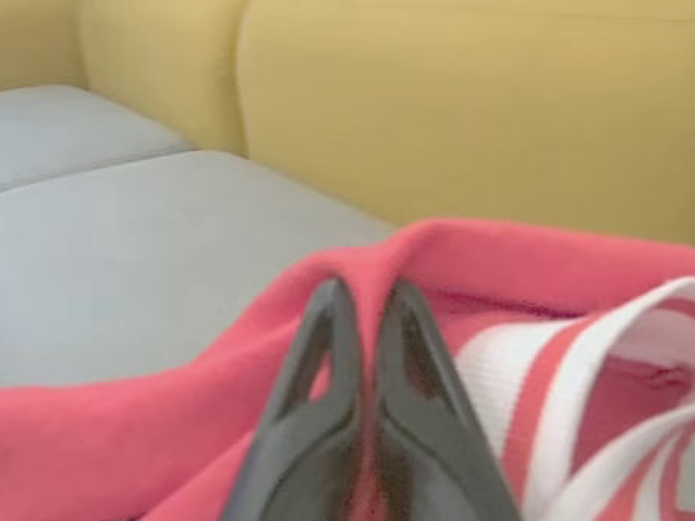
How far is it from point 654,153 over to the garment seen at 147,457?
about 73.6 centimetres
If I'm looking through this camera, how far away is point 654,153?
about 75.5 centimetres
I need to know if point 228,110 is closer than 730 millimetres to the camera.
no
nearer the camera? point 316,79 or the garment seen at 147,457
the garment seen at 147,457
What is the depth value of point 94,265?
about 100.2 centimetres
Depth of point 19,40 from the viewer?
about 247.0 centimetres
